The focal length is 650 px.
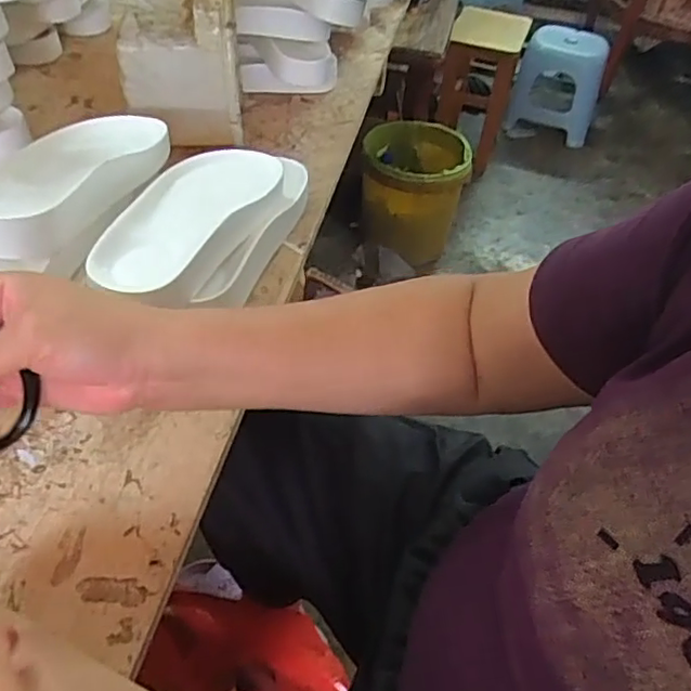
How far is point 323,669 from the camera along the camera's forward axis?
0.853 m

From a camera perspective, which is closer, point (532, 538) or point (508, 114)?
point (532, 538)

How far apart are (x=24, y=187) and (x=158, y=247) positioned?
10.8 centimetres

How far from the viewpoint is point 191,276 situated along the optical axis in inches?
19.73

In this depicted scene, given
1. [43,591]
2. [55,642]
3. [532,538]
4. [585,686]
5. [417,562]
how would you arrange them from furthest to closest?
[417,562] → [43,591] → [55,642] → [532,538] → [585,686]

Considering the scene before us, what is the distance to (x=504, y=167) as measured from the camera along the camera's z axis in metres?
2.186

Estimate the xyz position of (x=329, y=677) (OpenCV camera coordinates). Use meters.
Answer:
(-0.020, 0.427, 0.849)

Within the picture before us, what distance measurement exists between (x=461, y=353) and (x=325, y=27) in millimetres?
535

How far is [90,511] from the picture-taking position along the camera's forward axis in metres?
0.406

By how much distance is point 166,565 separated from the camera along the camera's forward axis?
38.5cm

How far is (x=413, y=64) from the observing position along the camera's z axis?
1.647m

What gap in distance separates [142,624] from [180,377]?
0.137 m

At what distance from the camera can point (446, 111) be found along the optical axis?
2077mm

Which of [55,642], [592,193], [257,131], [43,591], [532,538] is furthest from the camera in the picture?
[592,193]

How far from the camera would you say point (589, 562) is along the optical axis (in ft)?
0.772

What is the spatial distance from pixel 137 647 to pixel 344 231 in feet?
5.124

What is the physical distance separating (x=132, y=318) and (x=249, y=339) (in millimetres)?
68

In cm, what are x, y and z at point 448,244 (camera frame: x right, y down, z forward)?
(29.2, -28.6, 183.3)

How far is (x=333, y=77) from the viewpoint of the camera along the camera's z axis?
0.829 m

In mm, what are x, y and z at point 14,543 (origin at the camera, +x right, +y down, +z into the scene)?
(-196, 117, 388)

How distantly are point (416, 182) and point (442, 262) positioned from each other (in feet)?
0.956

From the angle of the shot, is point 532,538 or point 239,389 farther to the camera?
point 239,389
